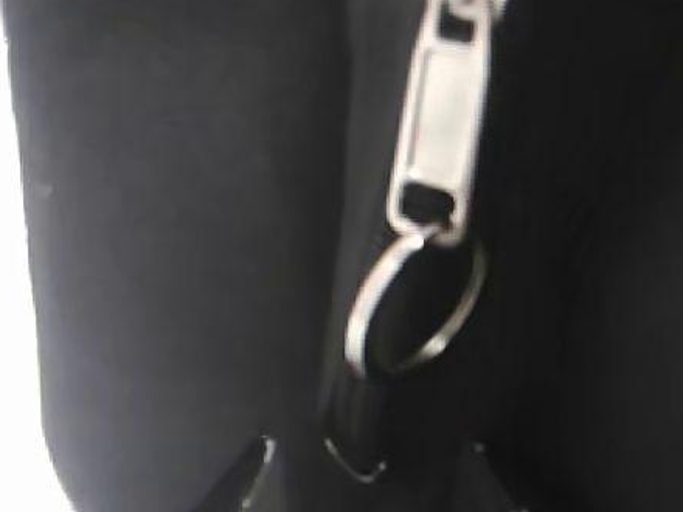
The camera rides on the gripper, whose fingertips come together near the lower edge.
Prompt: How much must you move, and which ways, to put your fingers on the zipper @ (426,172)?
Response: To get to the zipper @ (426,172): 6 millimetres to the right, 53 millimetres up and 8 millimetres back.

